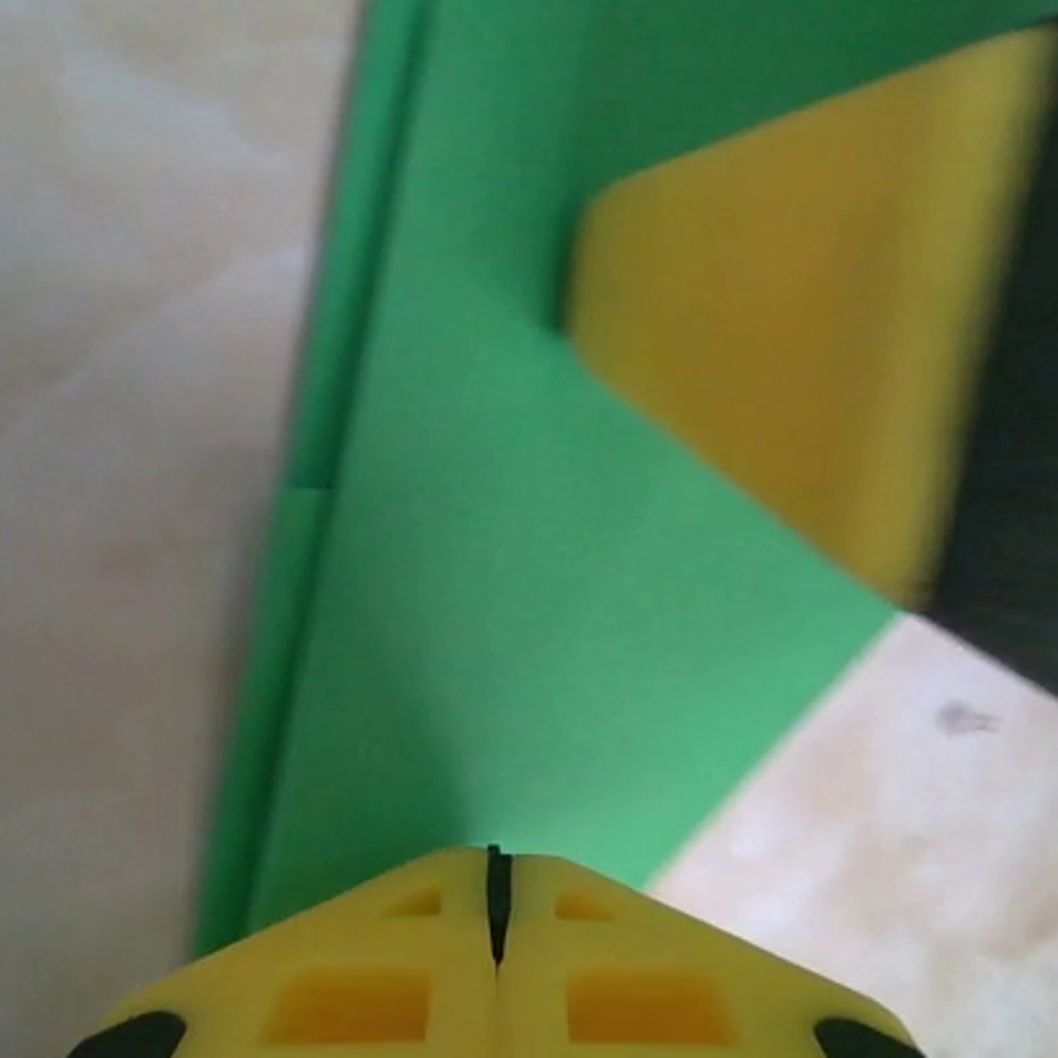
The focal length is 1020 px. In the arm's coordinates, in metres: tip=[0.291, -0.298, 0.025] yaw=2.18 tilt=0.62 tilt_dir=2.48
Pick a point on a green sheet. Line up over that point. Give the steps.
Green sheet: at (509, 581)
Spot straight below the gripper: (441, 855)
Error right in the picture ≈ 0.007 m
Error up in the picture ≈ 0.028 m
Picture right, in the arm's axes = (cos(yaw), sin(yaw)) = (cos(2.18), sin(2.18)) = (-0.572, 0.820)
Picture up, in the arm's axes = (-sin(yaw), cos(yaw)) = (-0.820, -0.572)
Move = error right × picture right + error up × picture up = 0.007 × (-0.572, 0.820) + 0.028 × (-0.820, -0.572) = (-0.027, -0.010) m
Target = tip + move = (0.291, -0.298) + (-0.027, -0.010) = (0.264, -0.308) m
Distance to move = √((-0.027)² + (-0.010)²) = 0.029 m
Lined up already (within 0.02 m)? 0.029 ≥ 0.02, so no
